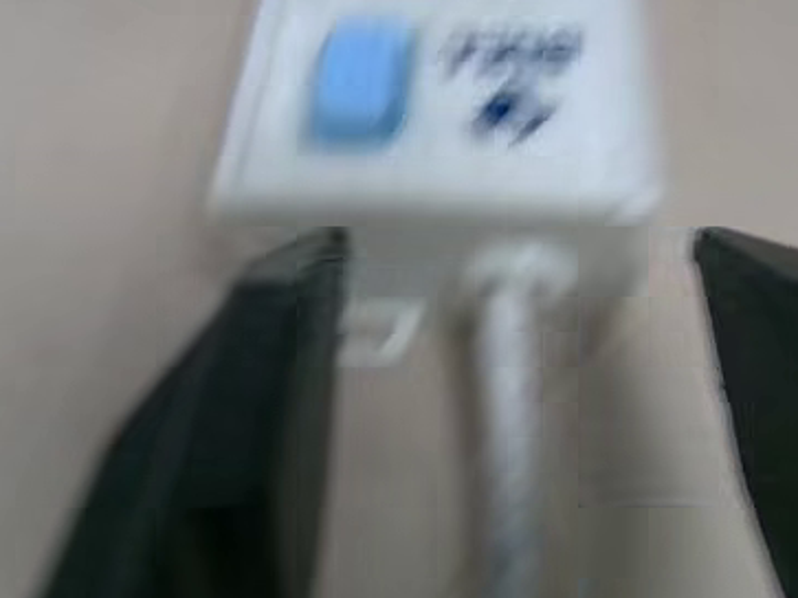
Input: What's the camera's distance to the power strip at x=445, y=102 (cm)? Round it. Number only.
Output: 13
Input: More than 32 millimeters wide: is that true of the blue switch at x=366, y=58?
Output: no
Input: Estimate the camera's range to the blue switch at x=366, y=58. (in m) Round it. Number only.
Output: 0.13
